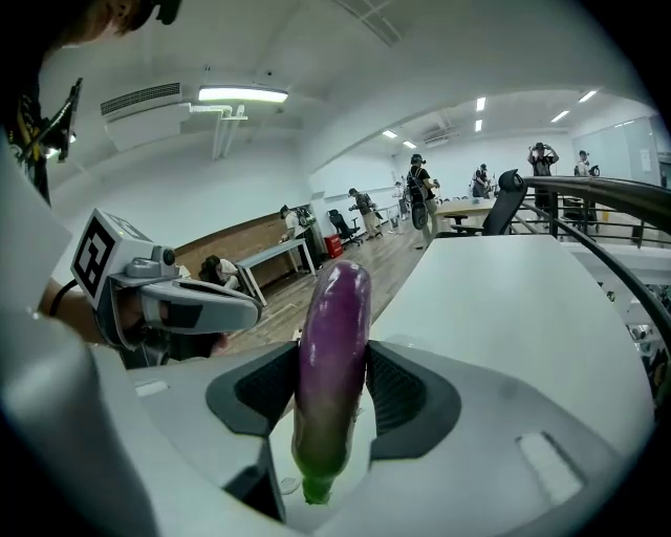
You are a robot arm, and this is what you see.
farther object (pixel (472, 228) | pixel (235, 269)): Pixel (235, 269).
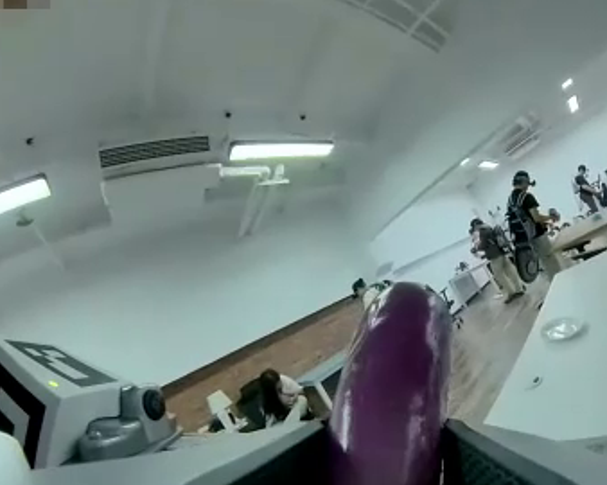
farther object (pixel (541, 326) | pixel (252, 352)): Pixel (252, 352).
